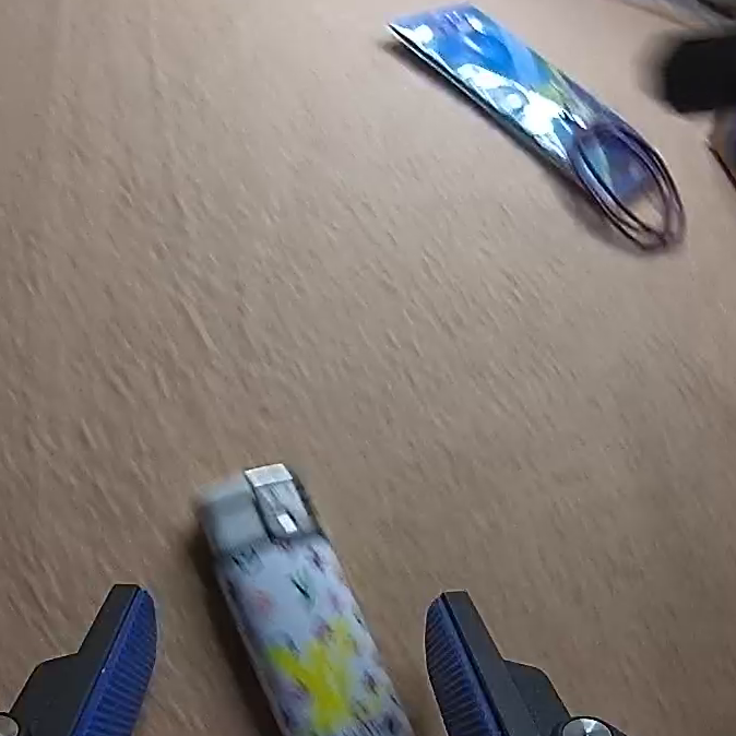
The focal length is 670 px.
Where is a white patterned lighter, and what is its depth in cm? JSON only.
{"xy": [315, 653], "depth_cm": 11.5}
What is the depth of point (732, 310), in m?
0.200
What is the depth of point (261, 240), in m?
0.174
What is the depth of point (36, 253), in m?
0.162
